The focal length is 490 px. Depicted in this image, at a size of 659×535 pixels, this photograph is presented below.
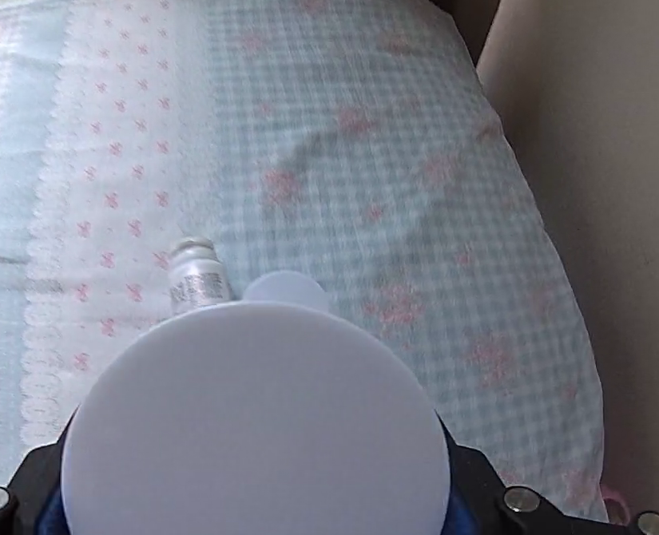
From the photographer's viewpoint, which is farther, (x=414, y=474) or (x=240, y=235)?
(x=240, y=235)

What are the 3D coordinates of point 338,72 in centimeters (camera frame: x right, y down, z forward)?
(1.5, -22.1, 52.6)

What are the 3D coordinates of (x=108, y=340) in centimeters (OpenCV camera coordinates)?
(-17.7, 5.9, 36.4)

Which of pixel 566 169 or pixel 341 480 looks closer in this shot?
pixel 341 480

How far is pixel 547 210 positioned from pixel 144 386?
28.44 inches

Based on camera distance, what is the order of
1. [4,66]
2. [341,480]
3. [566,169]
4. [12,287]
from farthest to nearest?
1. [566,169]
2. [4,66]
3. [12,287]
4. [341,480]

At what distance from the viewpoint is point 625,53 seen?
1.602 feet

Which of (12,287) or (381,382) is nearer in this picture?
(381,382)

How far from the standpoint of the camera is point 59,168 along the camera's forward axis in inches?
16.38

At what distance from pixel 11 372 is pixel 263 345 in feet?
1.199

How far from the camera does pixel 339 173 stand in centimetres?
46.8

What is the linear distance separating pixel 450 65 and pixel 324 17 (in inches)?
6.69

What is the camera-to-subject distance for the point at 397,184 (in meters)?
0.472

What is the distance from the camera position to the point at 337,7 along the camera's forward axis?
0.576m

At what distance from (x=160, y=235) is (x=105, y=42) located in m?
0.281

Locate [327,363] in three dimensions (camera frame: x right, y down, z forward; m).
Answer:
(0.000, 0.016, 0.080)

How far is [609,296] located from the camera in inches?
22.40

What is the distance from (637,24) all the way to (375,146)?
1.246 feet

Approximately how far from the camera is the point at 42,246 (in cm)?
38.2

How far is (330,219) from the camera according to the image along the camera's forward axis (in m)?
0.444

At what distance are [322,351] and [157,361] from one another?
0.027 metres

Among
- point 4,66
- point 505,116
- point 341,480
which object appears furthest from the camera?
point 505,116

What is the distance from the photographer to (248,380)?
0.077m
